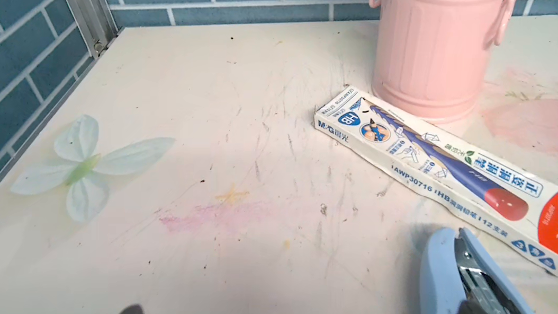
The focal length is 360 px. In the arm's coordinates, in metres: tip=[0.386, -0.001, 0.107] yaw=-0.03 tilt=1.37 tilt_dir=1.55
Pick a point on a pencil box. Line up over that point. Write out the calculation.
Pencil box: at (451, 173)
Going straight down, the gripper lands: below the picture
Gap right in the picture ≈ 0.100 m
Gap up in the picture ≈ 0.120 m
Picture right, in the arm's axes = (cos(yaw), sin(yaw)) = (cos(-0.03), sin(-0.03)) = (1.000, -0.030)
Picture up, in the arm's axes = (-sin(yaw), cos(yaw)) = (0.030, 1.000)
Move = gap right × picture right + gap up × picture up = 0.100 × (1.000, -0.030) + 0.120 × (0.030, 1.000) = (0.104, 0.117) m
New position = tip + move = (0.386, -0.001) + (0.104, 0.117) = (0.490, 0.116) m
Length of the move = √(0.104² + 0.117²) = 0.157 m
Lined up before the move (within 0.02 m)? 0.157 ≥ 0.02, so no
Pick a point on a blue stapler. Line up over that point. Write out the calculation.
Blue stapler: at (441, 293)
Going straight down, the gripper lands: below the picture
Gap right in the picture ≈ 0.068 m
Gap up in the picture ≈ 0.041 m
Picture right, in the arm's axes = (cos(yaw), sin(yaw)) = (cos(-0.03), sin(-0.03)) = (1.000, -0.030)
Picture up, in the arm's axes = (-sin(yaw), cos(yaw)) = (0.030, 1.000)
Move = gap right × picture right + gap up × picture up = 0.068 × (1.000, -0.030) + 0.041 × (0.030, 1.000) = (0.069, 0.039) m
New position = tip + move = (0.386, -0.001) + (0.069, 0.039) = (0.455, 0.038) m
Length of the move = √(0.069² + 0.039²) = 0.079 m
Lined up before the move (within 0.02 m)? 0.079 ≥ 0.02, so no
